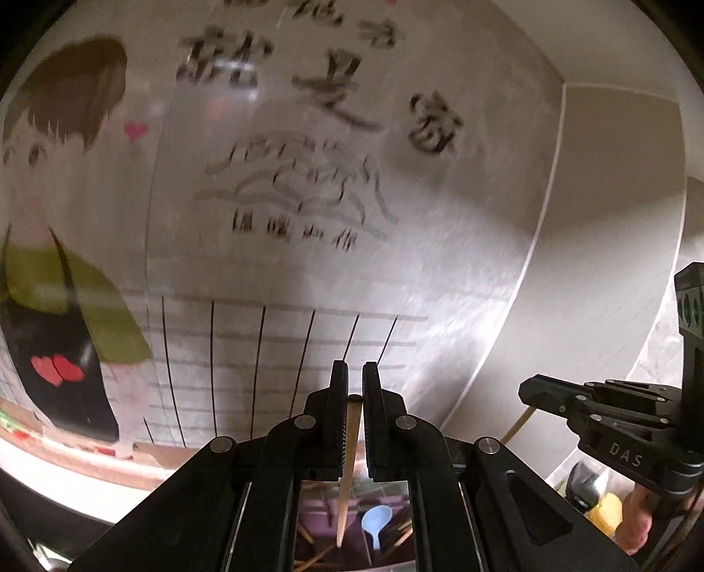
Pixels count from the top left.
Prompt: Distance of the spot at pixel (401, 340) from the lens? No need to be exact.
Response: 27 cm

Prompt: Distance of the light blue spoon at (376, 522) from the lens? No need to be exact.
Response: 23 cm

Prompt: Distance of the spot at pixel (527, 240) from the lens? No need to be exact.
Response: 29 cm

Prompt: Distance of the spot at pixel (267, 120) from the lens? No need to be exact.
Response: 14 cm

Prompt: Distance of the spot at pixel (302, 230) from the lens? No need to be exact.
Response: 19 cm

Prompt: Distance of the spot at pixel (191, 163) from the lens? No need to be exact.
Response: 14 cm

